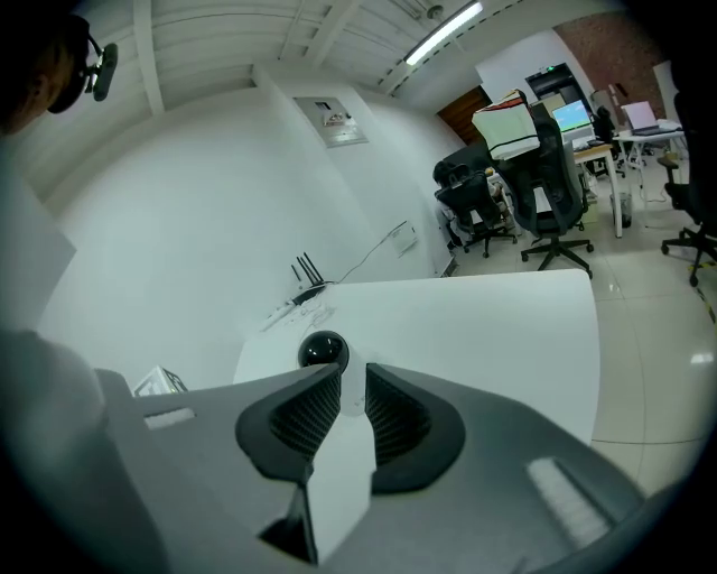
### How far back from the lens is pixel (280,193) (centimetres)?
105.2 cm

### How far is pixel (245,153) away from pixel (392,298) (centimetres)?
139.6 cm

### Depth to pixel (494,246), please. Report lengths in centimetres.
161.5 cm

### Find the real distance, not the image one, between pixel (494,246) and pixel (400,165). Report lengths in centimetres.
138.2 cm

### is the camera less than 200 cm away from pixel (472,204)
yes

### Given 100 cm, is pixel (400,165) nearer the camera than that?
no

